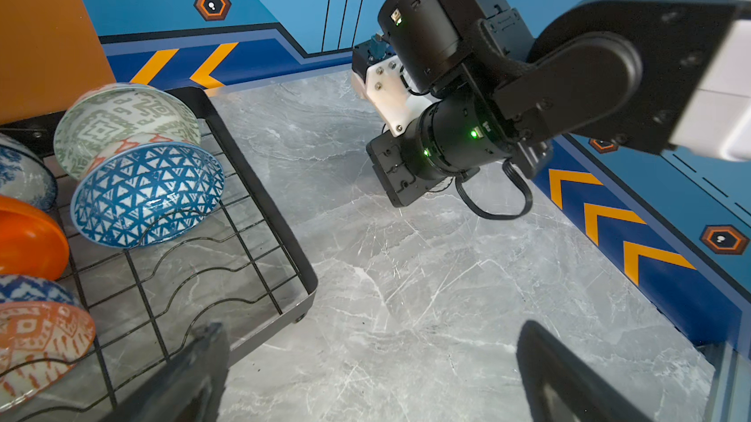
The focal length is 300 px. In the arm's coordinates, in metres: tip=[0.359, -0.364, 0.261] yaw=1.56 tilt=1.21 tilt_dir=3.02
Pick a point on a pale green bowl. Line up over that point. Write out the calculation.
Pale green bowl: at (121, 124)
Spot straight below the gripper: (294, 415)
Gap right in the image: about -0.236 m
Gap up in the image: about 0.233 m
Image right, in the arm's axes = (cos(yaw), sin(yaw)) = (cos(1.56), sin(1.56)) = (0.011, 1.000)
Image up, in the arm's axes = (-sin(yaw), cos(yaw)) = (-1.000, 0.011)
Move = gap right * image right + gap up * image up = -0.236 * (0.011, 1.000) + 0.233 * (-1.000, 0.011) = (-0.236, -0.233) m
Target = tip + move = (0.359, -0.364) + (-0.236, -0.233) = (0.123, -0.597) m
Distance to move = sqrt((-0.236)^2 + (-0.233)^2) = 0.332 m
Lined up already (within 0.02 m)? 0.332 >= 0.02, so no
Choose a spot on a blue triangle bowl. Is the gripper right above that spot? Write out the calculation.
Blue triangle bowl: at (148, 194)
Spot straight below the gripper: (294, 415)
Gap right in the image: about -0.165 m
Gap up in the image: about 0.142 m
Image right, in the arm's axes = (cos(yaw), sin(yaw)) = (cos(1.56), sin(1.56)) = (0.011, 1.000)
Image up, in the arm's axes = (-sin(yaw), cos(yaw)) = (-1.000, 0.011)
Move = gap right * image right + gap up * image up = -0.165 * (0.011, 1.000) + 0.142 * (-1.000, 0.011) = (-0.144, -0.163) m
Target = tip + move = (0.359, -0.364) + (-0.144, -0.163) = (0.215, -0.527) m
Distance to move = sqrt((-0.144)^2 + (-0.163)^2) = 0.217 m
Lined up (within 0.02 m)? 0.217 >= 0.02, so no
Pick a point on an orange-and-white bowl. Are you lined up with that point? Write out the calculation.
Orange-and-white bowl: at (20, 346)
Spot straight below the gripper: (294, 415)
Gap right in the image: about -0.215 m
Gap up in the image: about 0.034 m
Image right, in the arm's axes = (cos(yaw), sin(yaw)) = (cos(1.56), sin(1.56)) = (0.011, 1.000)
Image up, in the arm's axes = (-sin(yaw), cos(yaw)) = (-1.000, 0.011)
Move = gap right * image right + gap up * image up = -0.215 * (0.011, 1.000) + 0.034 * (-1.000, 0.011) = (-0.036, -0.215) m
Target = tip + move = (0.359, -0.364) + (-0.036, -0.215) = (0.323, -0.579) m
Distance to move = sqrt((-0.036)^2 + (-0.215)^2) = 0.218 m
Lined up (within 0.02 m)? 0.218 >= 0.02, so no
